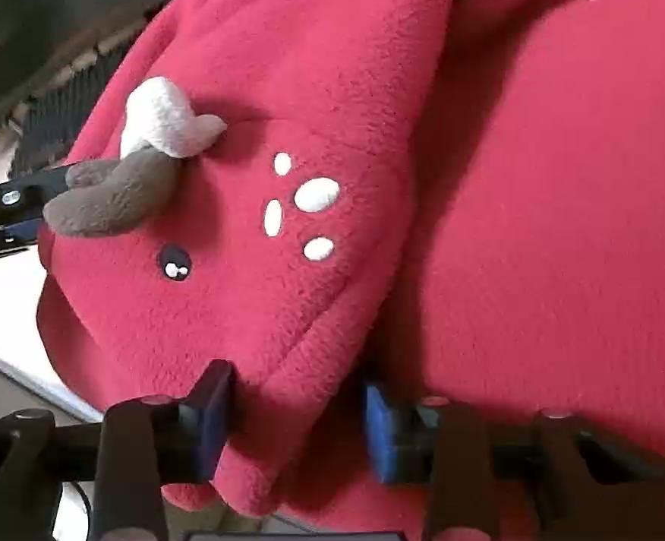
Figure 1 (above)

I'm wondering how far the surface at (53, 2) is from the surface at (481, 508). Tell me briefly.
Looks like 74.5 centimeters.
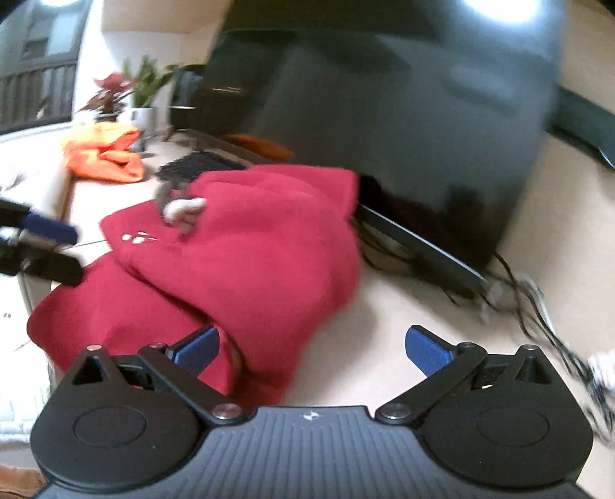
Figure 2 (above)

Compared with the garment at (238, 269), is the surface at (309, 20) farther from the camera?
yes
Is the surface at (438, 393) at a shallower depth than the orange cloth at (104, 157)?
yes
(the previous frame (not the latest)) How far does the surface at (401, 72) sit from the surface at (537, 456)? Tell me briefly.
Straight line: 9.6 centimeters.
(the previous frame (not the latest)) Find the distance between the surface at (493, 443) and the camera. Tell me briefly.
Maybe 8.9 centimeters.
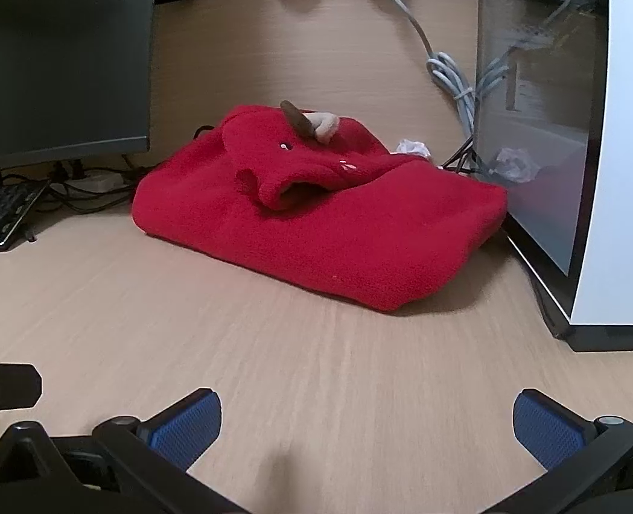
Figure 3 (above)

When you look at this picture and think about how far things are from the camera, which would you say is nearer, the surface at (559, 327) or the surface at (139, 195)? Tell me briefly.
The surface at (559, 327) sits closer.
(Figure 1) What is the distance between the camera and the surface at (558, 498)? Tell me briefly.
6.8 centimeters.
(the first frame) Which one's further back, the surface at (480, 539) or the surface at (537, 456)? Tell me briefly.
That's the surface at (537, 456).
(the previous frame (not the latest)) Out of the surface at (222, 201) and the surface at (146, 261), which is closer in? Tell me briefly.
The surface at (146, 261) is closest.
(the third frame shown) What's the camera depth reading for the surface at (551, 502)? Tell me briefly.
About 5.5 centimeters.
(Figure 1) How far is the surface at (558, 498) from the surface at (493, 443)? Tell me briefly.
Estimated: 2.1 centimeters.
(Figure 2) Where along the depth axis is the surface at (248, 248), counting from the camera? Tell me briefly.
Somewhere near 19.7 centimeters.
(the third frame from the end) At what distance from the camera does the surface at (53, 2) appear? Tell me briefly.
It's 59.7 centimeters away.
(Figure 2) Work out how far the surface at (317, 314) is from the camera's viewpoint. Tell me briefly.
Around 19.6 centimeters.
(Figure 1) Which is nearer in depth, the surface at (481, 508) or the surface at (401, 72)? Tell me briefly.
the surface at (481, 508)
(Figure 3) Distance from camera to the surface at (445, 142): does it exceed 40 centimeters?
yes
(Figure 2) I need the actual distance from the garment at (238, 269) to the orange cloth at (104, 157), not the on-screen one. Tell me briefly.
My estimate is 50.2 centimeters.
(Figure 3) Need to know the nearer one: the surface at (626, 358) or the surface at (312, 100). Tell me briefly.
The surface at (626, 358) is closest.
